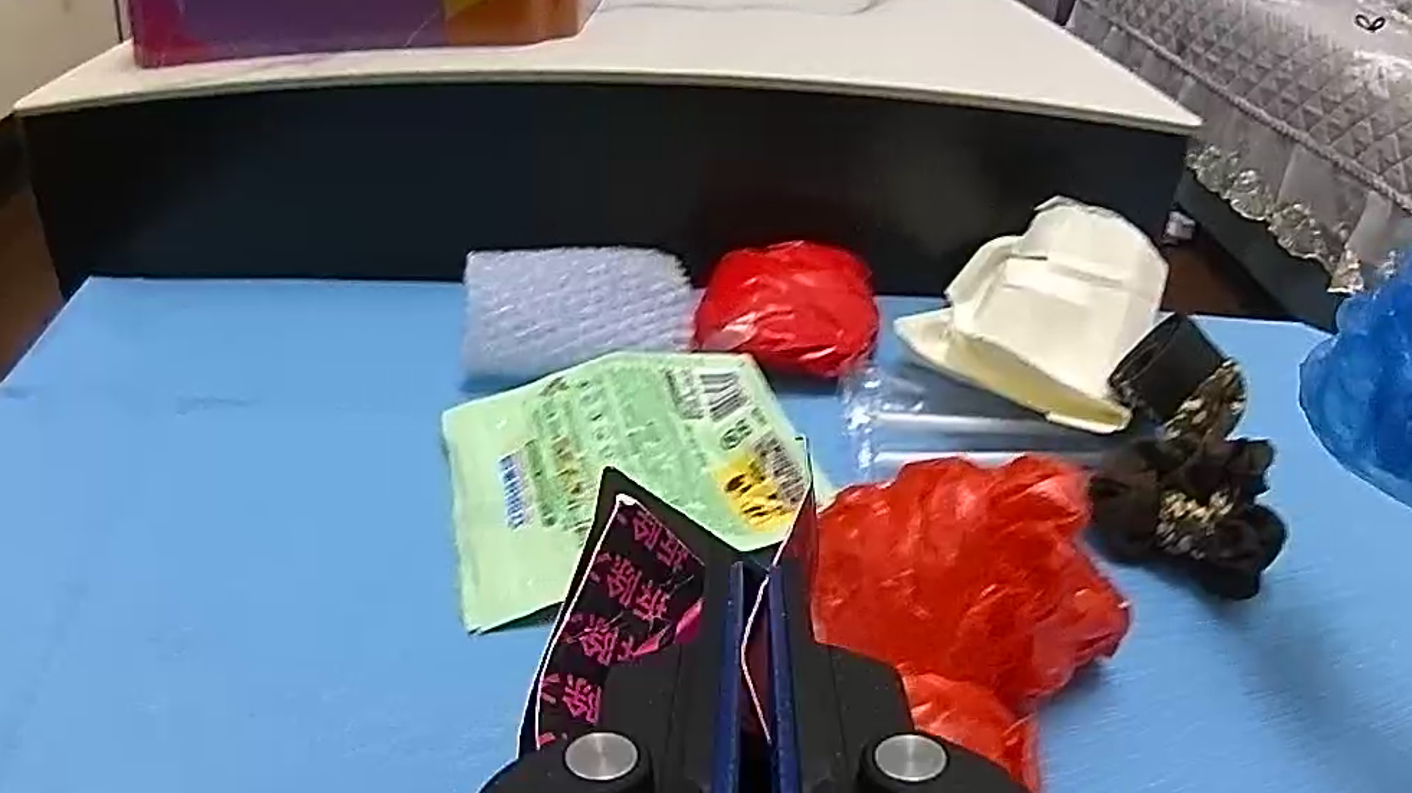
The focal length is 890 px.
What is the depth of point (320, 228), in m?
0.370
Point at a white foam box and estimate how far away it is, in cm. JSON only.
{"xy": [1061, 317], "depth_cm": 36.5}
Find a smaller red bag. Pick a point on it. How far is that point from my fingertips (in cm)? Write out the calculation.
Where the fingertips would meet: pixel (757, 592), depth ≈ 13.1 cm
Smaller red bag: pixel (788, 310), depth ≈ 34.4 cm
Ahead = object depth − fingertip depth = 34.4 − 13.1 = 21.3 cm
Right of the fingertips ≈ 1.2 cm
Down from the fingertips ≈ -5.5 cm
Distance = √(ahead² + right² + down²) = √(21.3² + 1.2² + (-5.5)²) = 22.0 cm
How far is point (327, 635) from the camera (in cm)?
22.3
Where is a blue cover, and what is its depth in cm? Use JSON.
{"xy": [111, 576], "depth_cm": 22.4}
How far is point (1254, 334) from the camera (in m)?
0.409
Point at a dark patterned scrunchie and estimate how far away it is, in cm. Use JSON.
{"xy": [1191, 490], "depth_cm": 26.5}
